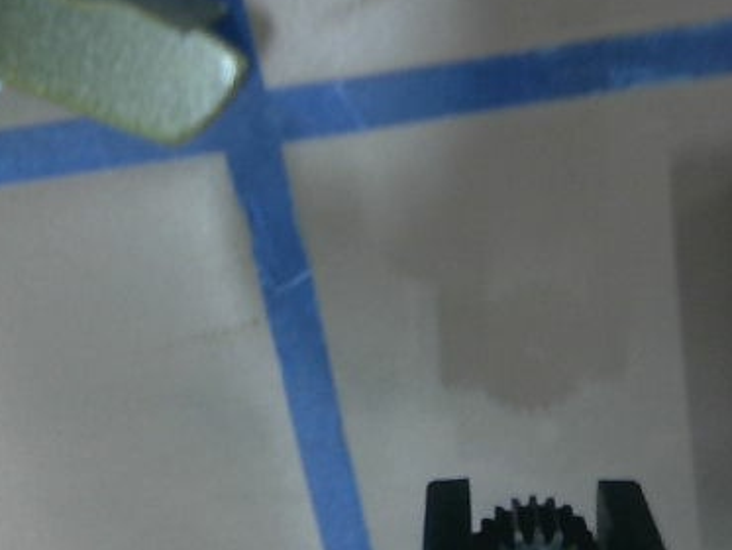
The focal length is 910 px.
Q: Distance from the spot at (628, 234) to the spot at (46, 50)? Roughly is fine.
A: Approx. 10 centimetres.
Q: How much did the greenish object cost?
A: The photo can't tell us its price.
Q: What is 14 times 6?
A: 84
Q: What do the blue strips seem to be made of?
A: Adhesive tape
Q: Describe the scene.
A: A pale, beige-grey surface is marked with crossing strips of blue. A greenish object with a rounded end lies at the top left, partly out of view. Dark gripper parts, including a toothed piece, show at the bottom, and there are soft shadows on the surface.
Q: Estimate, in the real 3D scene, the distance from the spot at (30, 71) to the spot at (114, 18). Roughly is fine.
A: Approx. 2 centimetres.
